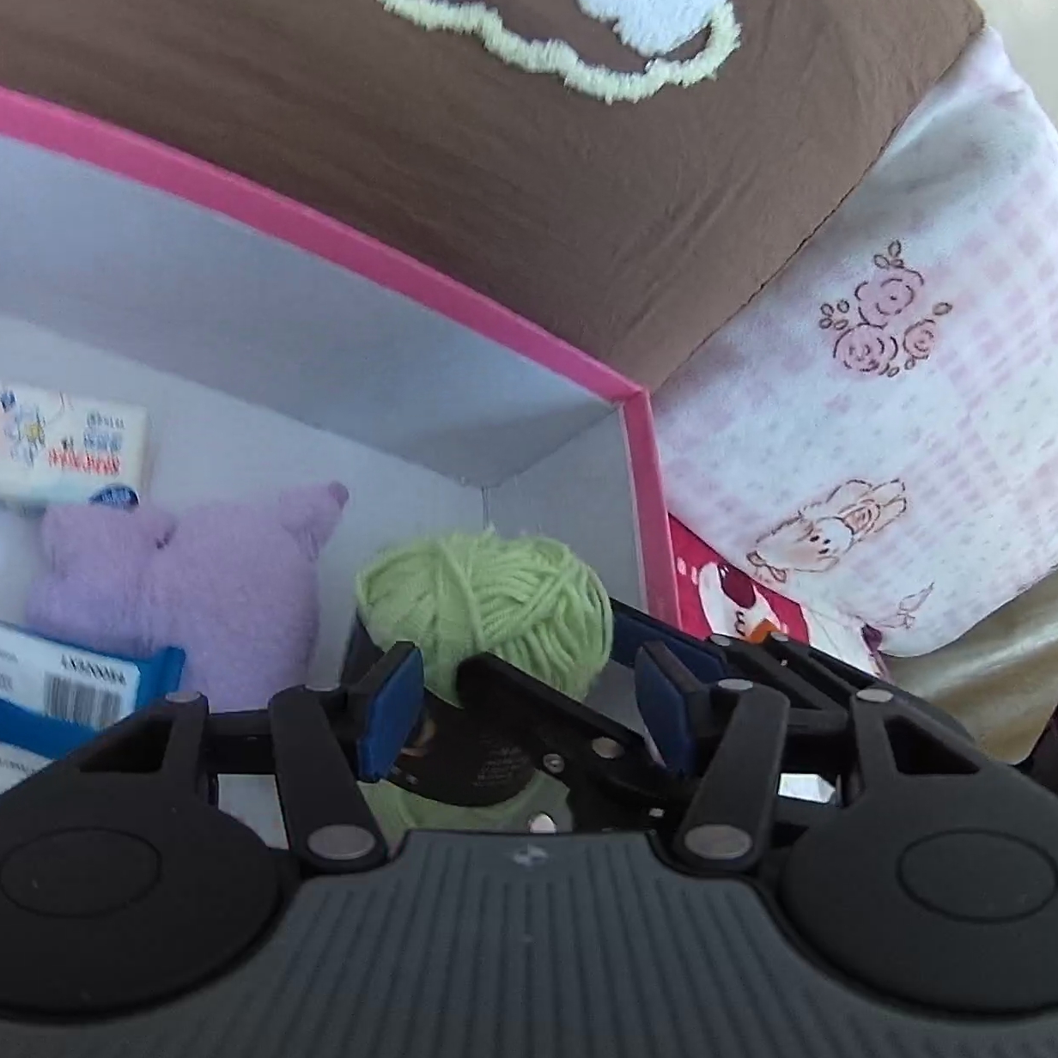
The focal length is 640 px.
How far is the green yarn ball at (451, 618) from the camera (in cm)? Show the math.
Actual size ~ 6.8 cm
Endpoints: (363, 621), (610, 613)
Size in the image = sqrt((610 - 363)**2 + (621 - 613)**2) = 247 px
Depth = focal length * actual size / size in the image = 640 * 6.8 / 247 = 17.6 cm
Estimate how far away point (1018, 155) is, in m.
0.230
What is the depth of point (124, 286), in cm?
18.7
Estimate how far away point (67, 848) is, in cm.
4.8
